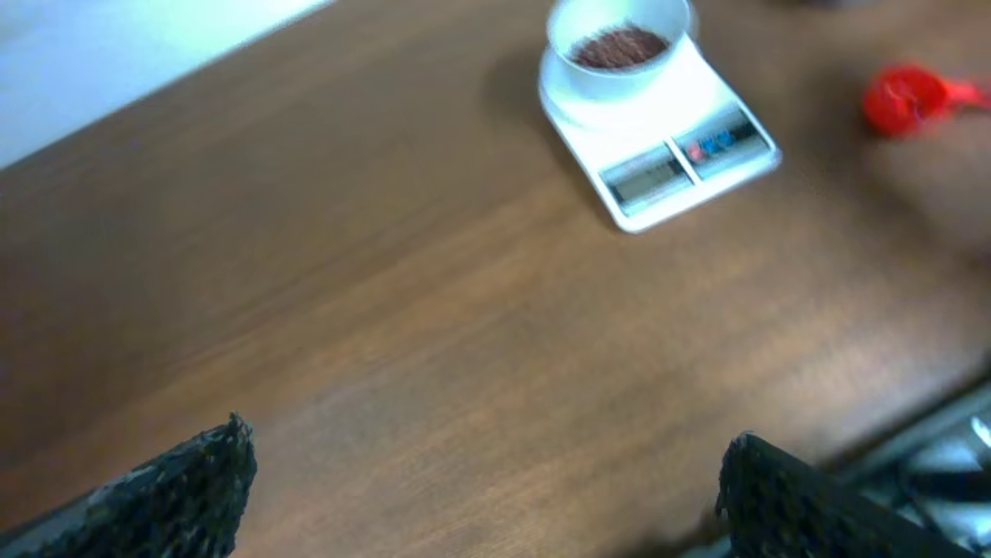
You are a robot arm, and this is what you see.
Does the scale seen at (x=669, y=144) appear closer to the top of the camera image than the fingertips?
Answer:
yes
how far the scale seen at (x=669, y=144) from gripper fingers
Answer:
roughly 416 mm
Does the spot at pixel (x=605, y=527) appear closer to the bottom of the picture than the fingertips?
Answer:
yes
